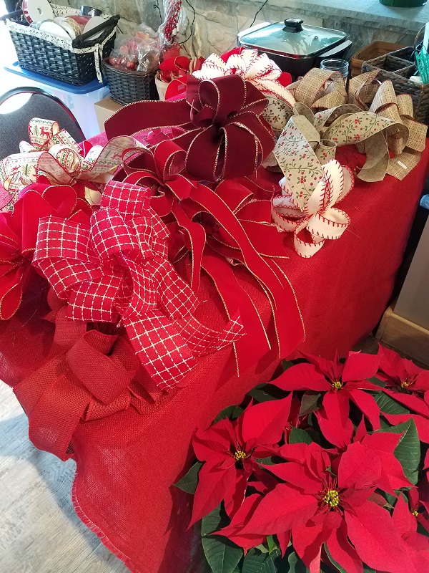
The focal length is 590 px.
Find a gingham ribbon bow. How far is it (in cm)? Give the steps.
Position in the image: (129, 282)
Edge pixels: (57, 218), (196, 357)
Apparent size = sqrt((196 - 57)**2 + (357 - 218)**2) = 197 px
True size ~ 33.8 cm
Distance = focal length * true size / apparent size = 590 * 33.8 / 197 = 101.2 cm
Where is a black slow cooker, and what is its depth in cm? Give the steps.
Position in the image: (294, 44)
Edge pixels: (237, 38), (347, 48)
Apparent size = sqrt((347 - 237)**2 + (48 - 38)**2) = 110 px
True size ~ 33.6 cm
Distance = focal length * true size / apparent size = 590 * 33.6 / 110 = 180.2 cm
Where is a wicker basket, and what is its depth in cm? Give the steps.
Position in the image: (62, 50)
Edge pixels: (15, 46), (108, 54)
Apparent size = sqrt((108 - 15)**2 + (54 - 46)**2) = 93 px
True size ~ 39.1 cm
Distance = focal length * true size / apparent size = 590 * 39.1 / 93 = 248.1 cm
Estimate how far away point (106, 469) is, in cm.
106.1
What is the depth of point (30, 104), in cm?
173.6
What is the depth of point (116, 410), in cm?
104.4
